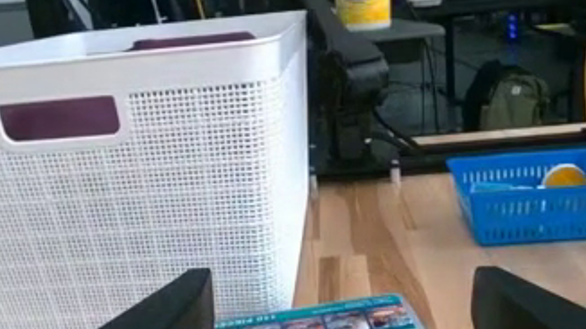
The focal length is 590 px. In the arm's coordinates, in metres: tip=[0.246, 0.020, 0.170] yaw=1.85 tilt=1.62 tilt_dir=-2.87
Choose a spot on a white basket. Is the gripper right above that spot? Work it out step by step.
White basket: at (65, 222)
Going straight down, the gripper lands: below the picture
Gap right in the picture ≈ -0.186 m
Gap up in the picture ≈ 0.285 m
Picture right, in the arm's axes = (cos(yaw), sin(yaw)) = (cos(1.85), sin(1.85)) = (-0.276, 0.961)
Picture up, in the arm's axes = (-sin(yaw), cos(yaw)) = (-0.961, -0.276)
Move = gap right × picture right + gap up × picture up = -0.186 × (-0.276, 0.961) + 0.285 × (-0.961, -0.276) = (-0.223, -0.257) m
Goal = tip + move = (0.246, 0.020) + (-0.223, -0.257) = (0.023, -0.237) m
Distance to move = √((-0.223)² + (-0.257)²) = 0.340 m
Lined up (within 0.02 m)? 0.340 ≥ 0.02, so no
